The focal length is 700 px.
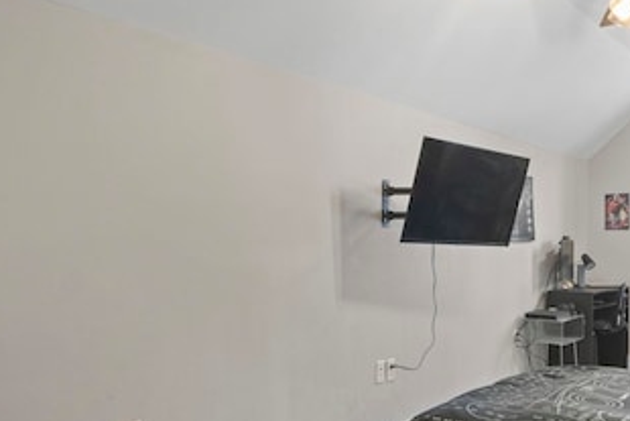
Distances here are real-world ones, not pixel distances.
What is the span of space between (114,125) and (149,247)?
461mm

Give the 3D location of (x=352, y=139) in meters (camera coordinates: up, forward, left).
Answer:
(0.37, 3.69, -0.21)

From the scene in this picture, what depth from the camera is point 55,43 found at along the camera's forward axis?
2554 mm

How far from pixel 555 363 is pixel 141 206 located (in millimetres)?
3612

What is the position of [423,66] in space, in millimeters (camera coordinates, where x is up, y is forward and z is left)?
(775, 3788, -594)

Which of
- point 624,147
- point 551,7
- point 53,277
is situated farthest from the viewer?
point 624,147

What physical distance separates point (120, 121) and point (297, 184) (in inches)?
36.4

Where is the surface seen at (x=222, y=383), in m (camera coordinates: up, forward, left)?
(-0.73, 3.02, 0.38)

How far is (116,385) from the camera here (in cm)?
266

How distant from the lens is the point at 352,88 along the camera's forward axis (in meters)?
3.69

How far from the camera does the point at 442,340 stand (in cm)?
431

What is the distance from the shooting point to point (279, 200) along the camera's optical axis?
10.8 feet

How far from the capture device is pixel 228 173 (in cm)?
308

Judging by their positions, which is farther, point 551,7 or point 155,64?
point 551,7

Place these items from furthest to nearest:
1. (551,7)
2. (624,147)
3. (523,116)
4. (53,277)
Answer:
(624,147), (523,116), (551,7), (53,277)

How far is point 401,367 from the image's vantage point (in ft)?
13.0

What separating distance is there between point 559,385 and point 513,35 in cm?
200

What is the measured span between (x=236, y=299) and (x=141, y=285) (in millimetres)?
467

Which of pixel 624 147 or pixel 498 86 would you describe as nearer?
pixel 498 86

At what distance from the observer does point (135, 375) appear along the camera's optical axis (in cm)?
272

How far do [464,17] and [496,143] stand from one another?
149 cm

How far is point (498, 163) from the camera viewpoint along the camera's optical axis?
3.90 metres

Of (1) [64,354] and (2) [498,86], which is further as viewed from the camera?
(2) [498,86]
